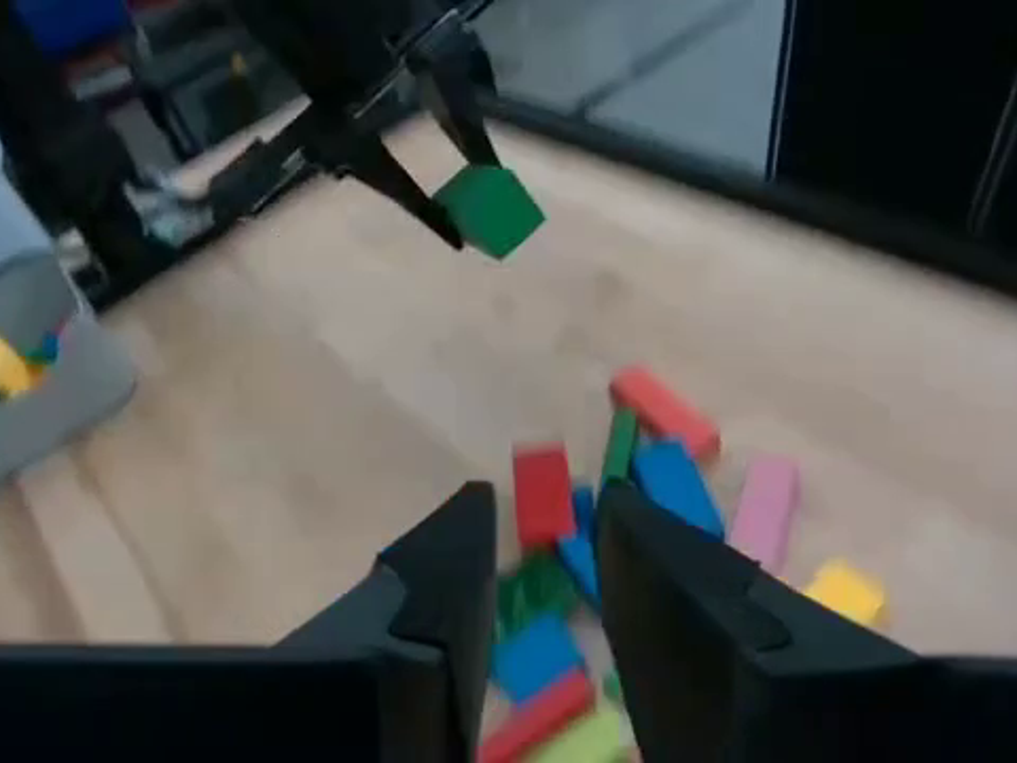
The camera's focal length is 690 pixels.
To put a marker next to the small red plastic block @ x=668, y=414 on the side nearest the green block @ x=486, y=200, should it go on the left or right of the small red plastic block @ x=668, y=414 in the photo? Left
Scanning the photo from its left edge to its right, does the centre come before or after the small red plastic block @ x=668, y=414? Before
